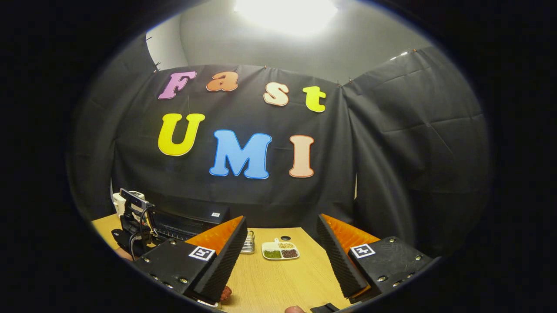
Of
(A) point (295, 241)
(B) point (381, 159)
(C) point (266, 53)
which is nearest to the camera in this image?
(A) point (295, 241)

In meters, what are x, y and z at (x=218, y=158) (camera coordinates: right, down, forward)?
(-0.357, -0.010, 0.750)

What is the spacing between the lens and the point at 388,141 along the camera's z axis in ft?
2.227

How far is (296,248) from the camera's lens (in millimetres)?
490

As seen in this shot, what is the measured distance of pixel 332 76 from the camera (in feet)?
3.775

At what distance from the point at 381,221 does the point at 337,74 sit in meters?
1.574

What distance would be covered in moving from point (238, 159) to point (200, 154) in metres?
0.232

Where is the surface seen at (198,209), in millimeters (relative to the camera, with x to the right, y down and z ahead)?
(-342, 237, 476)

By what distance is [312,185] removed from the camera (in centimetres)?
85.2

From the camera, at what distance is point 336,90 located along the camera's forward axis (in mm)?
1092

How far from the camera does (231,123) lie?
796 mm

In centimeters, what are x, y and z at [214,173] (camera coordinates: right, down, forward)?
(-37.6, 9.2, 73.2)

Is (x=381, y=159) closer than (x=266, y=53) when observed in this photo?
Yes

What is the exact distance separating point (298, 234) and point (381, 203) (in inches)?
20.83

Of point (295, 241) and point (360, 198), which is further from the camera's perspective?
point (360, 198)

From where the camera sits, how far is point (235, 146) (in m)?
0.784

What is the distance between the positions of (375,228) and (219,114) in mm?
1265

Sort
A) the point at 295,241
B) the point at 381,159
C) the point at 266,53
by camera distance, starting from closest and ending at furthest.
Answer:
the point at 295,241 → the point at 381,159 → the point at 266,53

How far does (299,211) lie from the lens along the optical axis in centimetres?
80.8

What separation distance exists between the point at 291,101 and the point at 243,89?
1.183 feet

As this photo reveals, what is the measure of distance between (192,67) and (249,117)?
0.805 metres

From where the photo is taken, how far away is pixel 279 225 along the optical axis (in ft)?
2.509
